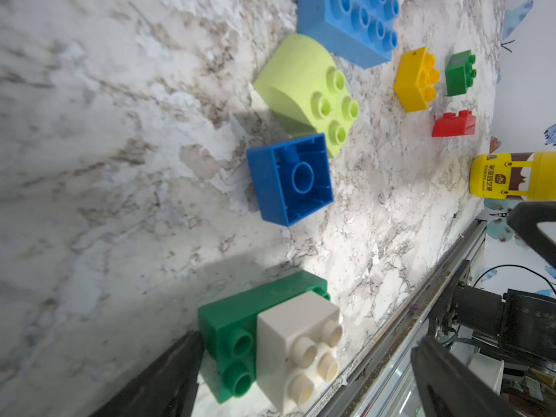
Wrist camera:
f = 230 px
The lateral shift required before the jaws line up with the small green brick at <461, 74> is 18.1cm right.
The remaining forward travel before the fingers are even with the small green brick at <461, 74> is 24.7cm.
To line the gripper up with the blue brick at <289, 170>, it should move 0.7cm left and 5.8cm up.
